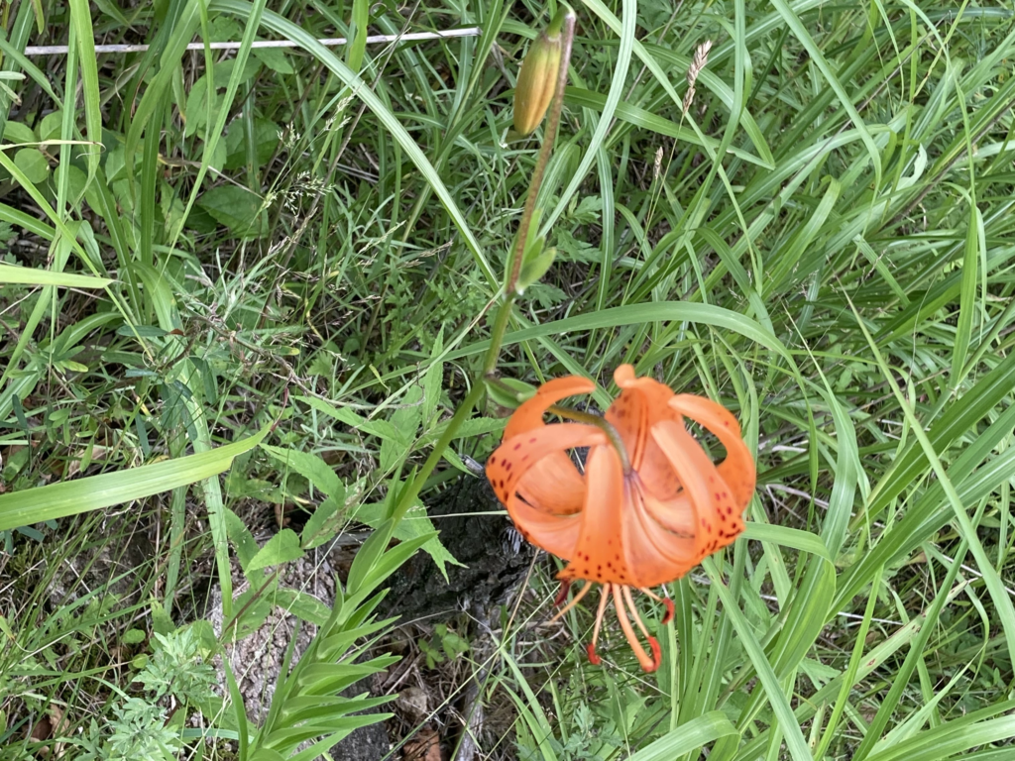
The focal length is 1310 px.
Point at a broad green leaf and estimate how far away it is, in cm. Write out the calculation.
Location: (309, 470)
Endpoints: (262, 444), (344, 491)
Apparent size = sqrt((344 - 262)^2 + (491 - 444)^2) = 95 px
Actual size ≈ 3.7 cm
Distance = focal length * actual size / apparent size = 1310 * 3.7 / 95 = 51.0 cm
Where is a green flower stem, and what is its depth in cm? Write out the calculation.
Location: (508, 288)
Endpoints: (398, 519), (574, 12)
Apparent size = sqrt((574 - 398)^2 + (519 - 12)^2) = 537 px
Actual size ≈ 15.5 cm
Distance = focal length * actual size / apparent size = 1310 * 15.5 / 537 = 37.8 cm
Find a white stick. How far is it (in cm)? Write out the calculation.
Location: (262, 42)
Endpoints: (25, 51), (478, 33)
Apparent size = sqrt((478 - 25)^2 + (51 - 33)^2) = 453 px
Actual size ≈ 18.4 cm
Distance = focal length * actual size / apparent size = 1310 * 18.4 / 453 = 53.2 cm
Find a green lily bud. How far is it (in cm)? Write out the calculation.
Location: (538, 76)
Endpoints: (520, 135), (561, 4)
Apparent size = sqrt((561 - 520)^2 + (135 - 4)^2) = 137 px
Actual size ≈ 4.1 cm
Distance = focal length * actual size / apparent size = 1310 * 4.1 / 137 = 39.2 cm
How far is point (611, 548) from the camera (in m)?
0.38
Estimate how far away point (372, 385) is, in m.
0.69
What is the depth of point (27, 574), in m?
0.56
